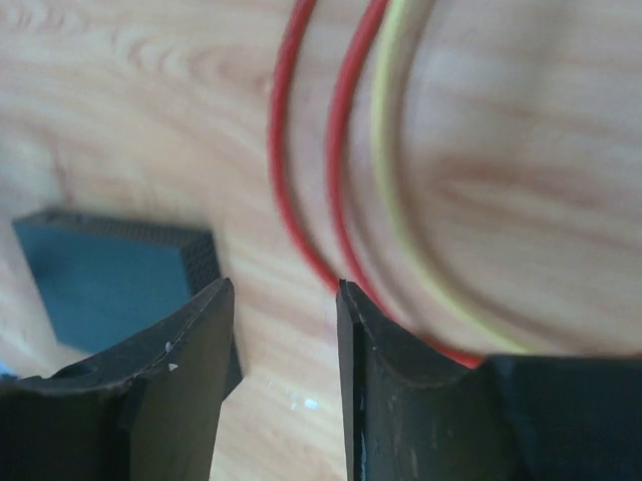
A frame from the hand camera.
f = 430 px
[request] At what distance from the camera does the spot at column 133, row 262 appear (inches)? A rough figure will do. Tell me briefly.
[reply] Roughly 9 inches from the viewpoint.
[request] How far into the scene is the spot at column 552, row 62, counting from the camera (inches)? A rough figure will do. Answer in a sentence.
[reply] Its depth is about 5 inches.
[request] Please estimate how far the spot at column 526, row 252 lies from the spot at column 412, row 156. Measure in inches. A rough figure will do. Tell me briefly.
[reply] roughly 2 inches
